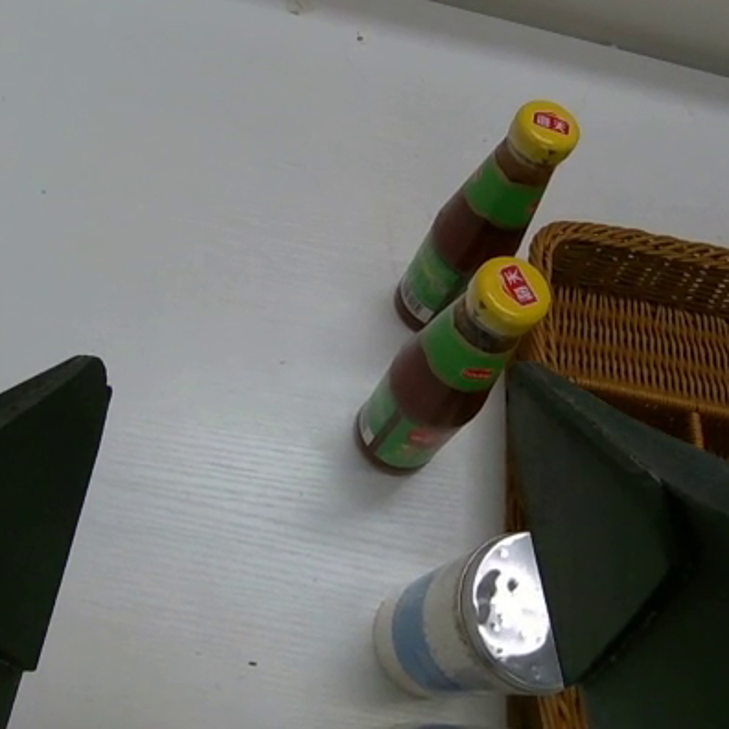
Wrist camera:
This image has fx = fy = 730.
<question>How much further along its pointing direction must the tool tip go to reach the level of the bottles near (444,370) (cm)? A rough figure will do. Format: JSON</question>
<answer>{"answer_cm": 11}</answer>
<question>sideways offset the shaker near (481,619) vs gripper
Give it in cm. A rough figure will do. Format: JSON Positive means right.</question>
<answer>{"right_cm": 6}</answer>
<question>Estimate the left/right move needed to align the gripper with the bottles near (444,370). Give it in cm. A rough figure will do. Format: JSON Count right as positive.</question>
<answer>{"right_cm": 6}</answer>
